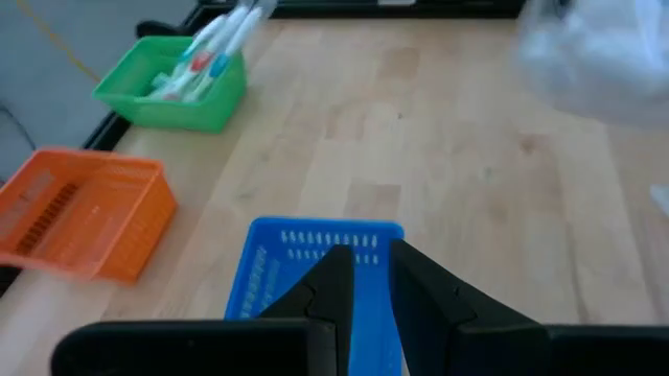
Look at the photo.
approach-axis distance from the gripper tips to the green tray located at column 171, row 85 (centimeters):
31
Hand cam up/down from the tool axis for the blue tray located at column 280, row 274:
down
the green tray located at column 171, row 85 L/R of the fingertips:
left
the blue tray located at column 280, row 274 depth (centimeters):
28
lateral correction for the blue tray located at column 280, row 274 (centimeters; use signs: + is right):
-6
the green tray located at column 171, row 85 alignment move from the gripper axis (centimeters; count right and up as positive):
(-20, 4)
